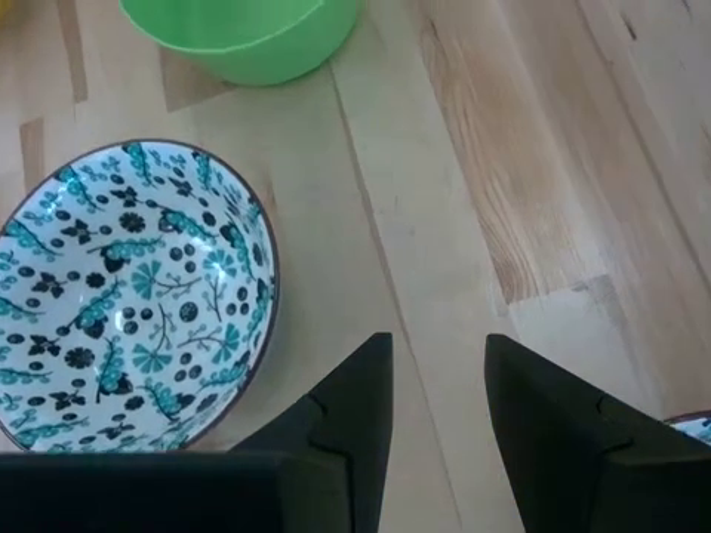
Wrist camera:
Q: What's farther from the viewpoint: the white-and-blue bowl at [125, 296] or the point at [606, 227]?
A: white-and-blue bowl at [125, 296]
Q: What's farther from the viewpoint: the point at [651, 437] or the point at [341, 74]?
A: point at [341, 74]
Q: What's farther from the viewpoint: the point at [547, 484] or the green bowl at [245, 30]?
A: green bowl at [245, 30]
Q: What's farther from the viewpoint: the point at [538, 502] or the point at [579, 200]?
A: point at [579, 200]
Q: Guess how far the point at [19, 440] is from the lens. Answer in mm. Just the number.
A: 175
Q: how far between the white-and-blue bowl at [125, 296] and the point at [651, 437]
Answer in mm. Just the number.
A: 220
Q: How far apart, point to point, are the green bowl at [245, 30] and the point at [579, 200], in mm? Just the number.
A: 191
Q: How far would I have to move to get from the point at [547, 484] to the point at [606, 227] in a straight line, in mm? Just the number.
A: 153
